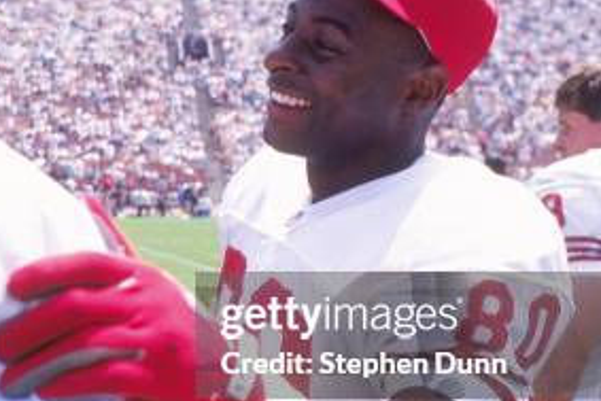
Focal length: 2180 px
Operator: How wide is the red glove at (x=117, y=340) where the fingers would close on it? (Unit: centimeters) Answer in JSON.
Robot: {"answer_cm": 10.2}
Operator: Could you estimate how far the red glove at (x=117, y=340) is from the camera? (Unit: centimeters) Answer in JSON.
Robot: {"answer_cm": 155.0}
